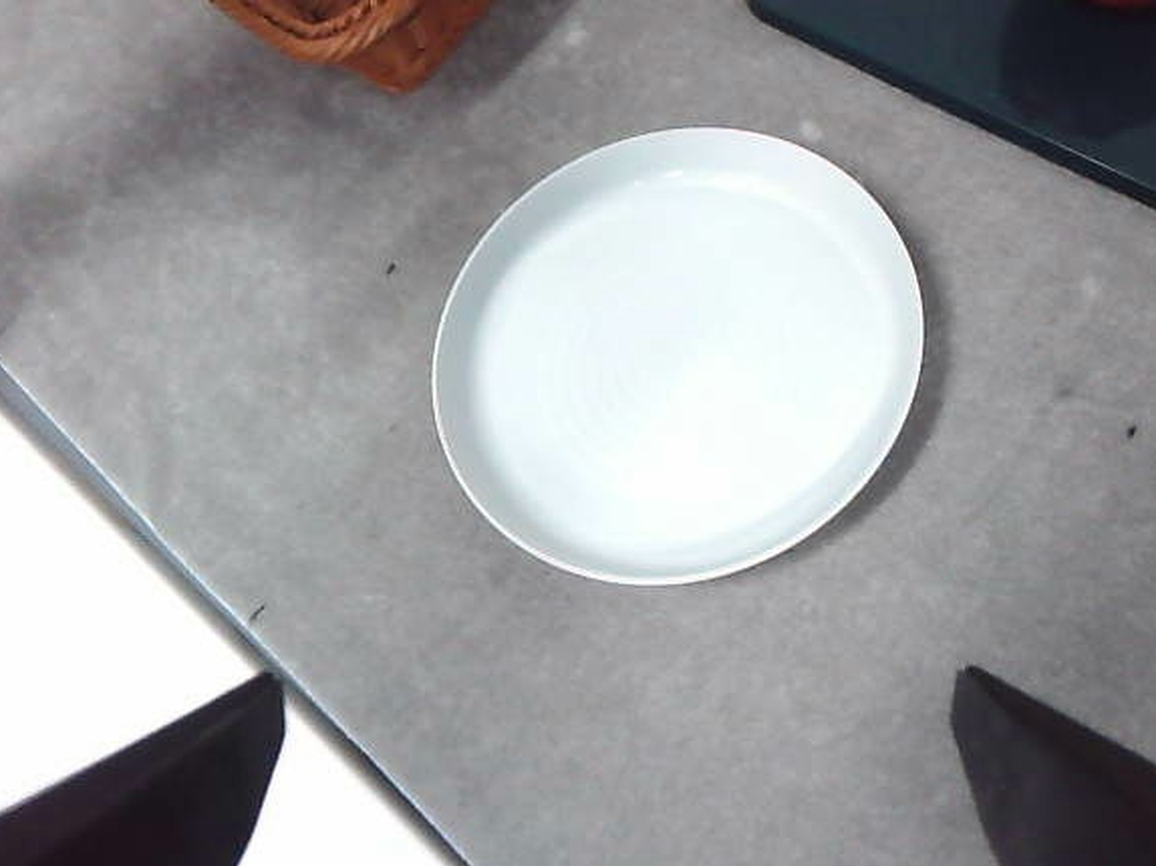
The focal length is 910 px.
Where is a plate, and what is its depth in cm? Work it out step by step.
Pixel: (679, 353)
Edges: (434, 356), (921, 356)
Apparent span = 921 - 434 = 487 px
Physical span ≈ 18.5 cm
Distance from the camera = focal length * physical span / apparent span = 910 * 18.5 / 487 = 34.6 cm
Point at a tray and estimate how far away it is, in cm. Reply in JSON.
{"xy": [1046, 83], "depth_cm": 34.6}
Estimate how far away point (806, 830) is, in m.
0.293
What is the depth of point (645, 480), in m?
0.340
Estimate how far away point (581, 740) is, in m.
0.320
